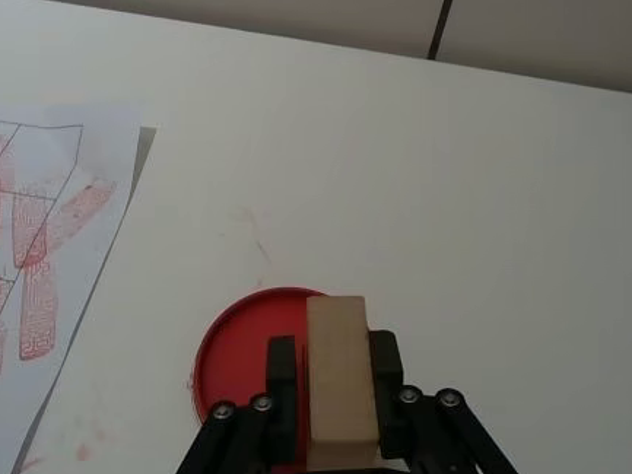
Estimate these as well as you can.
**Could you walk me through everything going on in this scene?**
A black gripper holds a light-tan wooden block over a round red dish on a white surface. To the left lies a sheet of white paper with thin drawn lines and several reddish stamped patterns. A few faint red smudges mark the white surface.

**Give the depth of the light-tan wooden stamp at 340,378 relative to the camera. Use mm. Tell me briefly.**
The light-tan wooden stamp at 340,378 has a depth from the camera of 154mm.

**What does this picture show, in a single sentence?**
It shows a black gripper holding a pale wooden block above a round red dish, beside a paper covered in red stamp marks.

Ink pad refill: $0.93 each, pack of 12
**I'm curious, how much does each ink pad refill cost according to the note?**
$0.93 each

